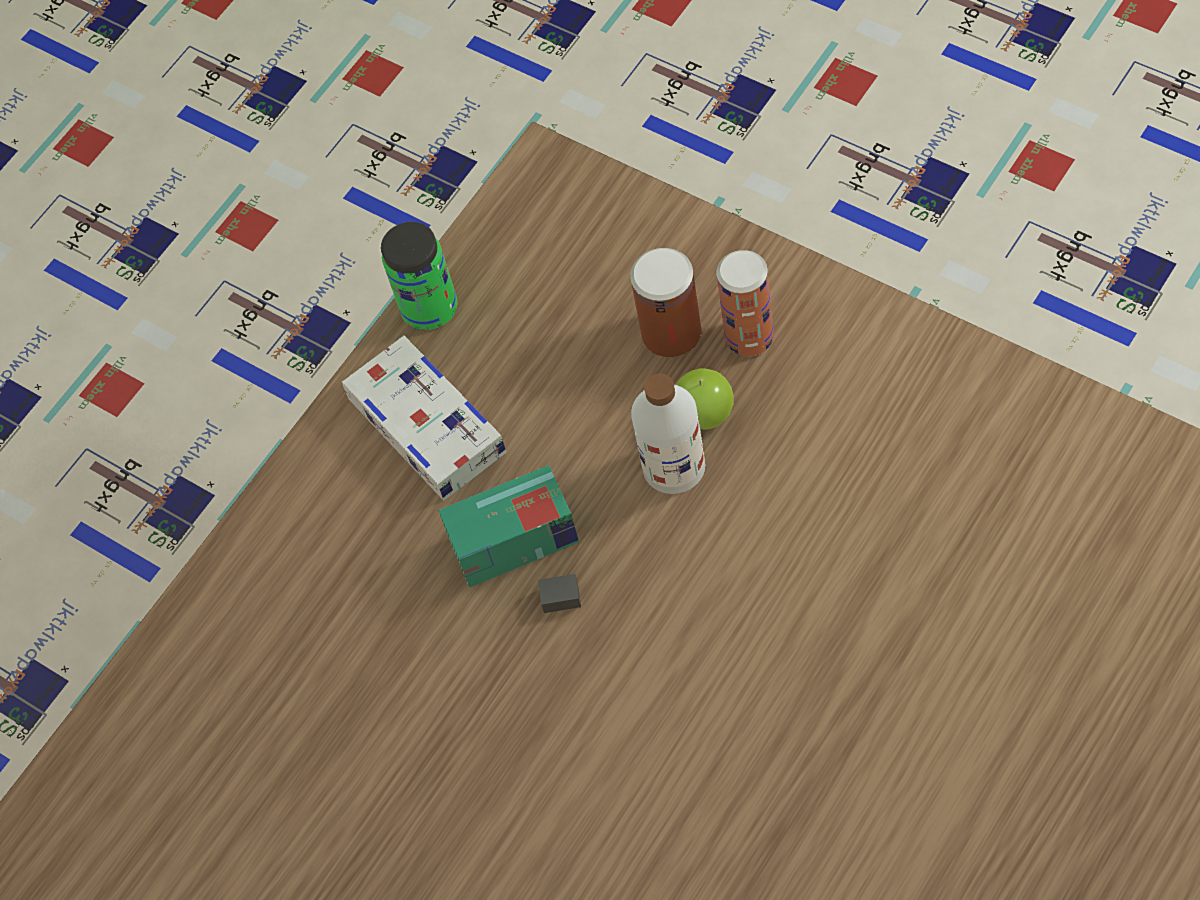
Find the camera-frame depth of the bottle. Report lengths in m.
2.28 m.
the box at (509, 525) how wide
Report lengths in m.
0.12 m.
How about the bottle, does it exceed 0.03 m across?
Yes.
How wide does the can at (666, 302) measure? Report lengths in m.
0.06 m.
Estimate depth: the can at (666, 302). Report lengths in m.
2.37 m.
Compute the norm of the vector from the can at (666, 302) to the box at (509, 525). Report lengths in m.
0.29 m.
